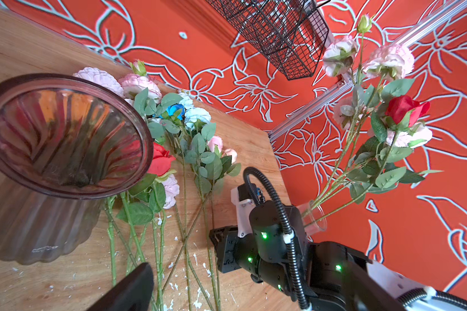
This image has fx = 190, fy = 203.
If this photo were printed across a two-page spread, which page would the vase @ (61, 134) be on, left or right?
A: left
B: right
A
Judging sizes from this photo as if everything were the same distance away, would you overestimate or underestimate the size of the vase relative to the pink bloom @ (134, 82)?
A: overestimate
B: underestimate
A
If a printed copy of the photo were rotated by 180 degrees once, where would the pink bloom be, left or right?
A: left
B: right
B
After the red rose @ (161, 164) and the vase trade places, the red rose @ (161, 164) ends up on which side of where it started in the image, right or left?
A: right
B: left
B
For someone behind the camera facing the same way, is the pink bloom on their left-hand side?
A: no
B: yes
B
If the camera were focused on the red rose @ (161, 164), would switching to the vase mean focusing nearer?
A: yes
B: no
A
